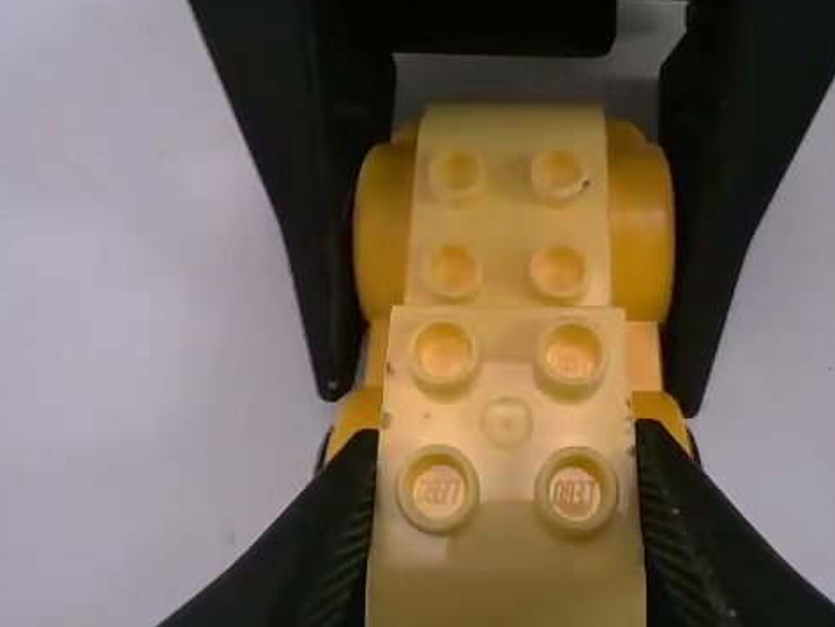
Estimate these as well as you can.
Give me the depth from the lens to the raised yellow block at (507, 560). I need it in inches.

3.1

